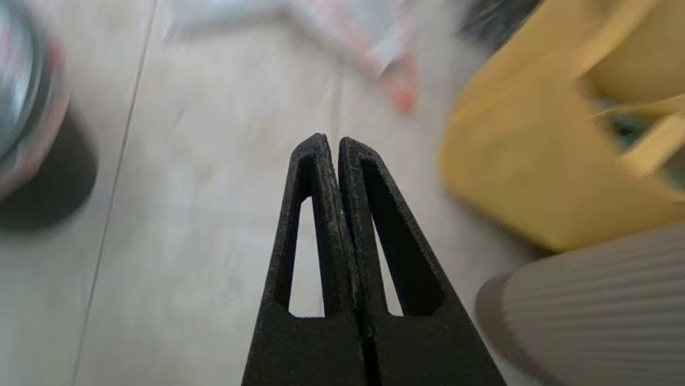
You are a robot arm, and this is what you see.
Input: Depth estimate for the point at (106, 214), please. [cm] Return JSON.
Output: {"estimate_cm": 69.5}
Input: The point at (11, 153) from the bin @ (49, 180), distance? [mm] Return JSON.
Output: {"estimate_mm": 121}
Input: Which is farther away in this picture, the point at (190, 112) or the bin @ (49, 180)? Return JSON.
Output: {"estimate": "point at (190, 112)"}
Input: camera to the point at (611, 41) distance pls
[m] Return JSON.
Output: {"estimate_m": 0.528}
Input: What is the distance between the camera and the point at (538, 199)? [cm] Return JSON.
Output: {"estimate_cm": 62.9}
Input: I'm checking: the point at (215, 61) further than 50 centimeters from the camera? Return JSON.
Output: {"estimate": true}
